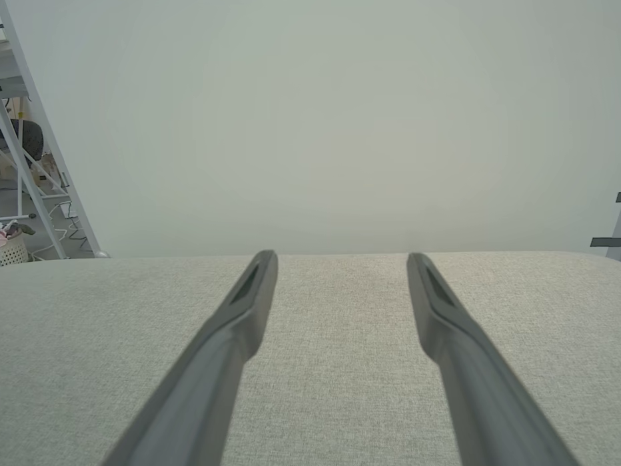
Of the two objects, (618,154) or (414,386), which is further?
(618,154)

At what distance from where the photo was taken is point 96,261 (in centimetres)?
57.5

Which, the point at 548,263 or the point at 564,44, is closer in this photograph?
the point at 548,263

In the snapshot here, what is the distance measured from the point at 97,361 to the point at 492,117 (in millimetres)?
655

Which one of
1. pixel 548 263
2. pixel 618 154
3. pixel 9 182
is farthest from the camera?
pixel 9 182

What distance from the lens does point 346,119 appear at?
0.602 m

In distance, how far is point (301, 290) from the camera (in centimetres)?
40.6

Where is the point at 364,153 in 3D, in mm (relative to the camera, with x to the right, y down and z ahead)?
(103, -152, 623)

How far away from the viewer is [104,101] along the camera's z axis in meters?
0.693

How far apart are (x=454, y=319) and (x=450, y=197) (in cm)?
60.1

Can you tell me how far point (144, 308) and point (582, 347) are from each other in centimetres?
46.1

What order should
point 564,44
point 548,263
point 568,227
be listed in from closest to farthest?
point 548,263 → point 564,44 → point 568,227

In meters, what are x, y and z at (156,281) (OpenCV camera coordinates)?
(-0.212, 0.066, 0.462)

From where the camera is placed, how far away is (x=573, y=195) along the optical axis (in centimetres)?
57.4

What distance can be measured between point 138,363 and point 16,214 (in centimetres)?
256.1

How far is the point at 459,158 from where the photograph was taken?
590 millimetres

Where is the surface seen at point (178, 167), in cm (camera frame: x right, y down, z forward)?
(-28.6, -14.3, 72.5)

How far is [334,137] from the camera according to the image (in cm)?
62.2

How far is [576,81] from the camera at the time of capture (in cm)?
49.6

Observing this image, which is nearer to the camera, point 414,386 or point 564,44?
point 414,386

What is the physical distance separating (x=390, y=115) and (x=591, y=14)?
0.335 metres

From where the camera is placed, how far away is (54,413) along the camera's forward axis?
0.277 m

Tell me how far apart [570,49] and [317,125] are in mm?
431
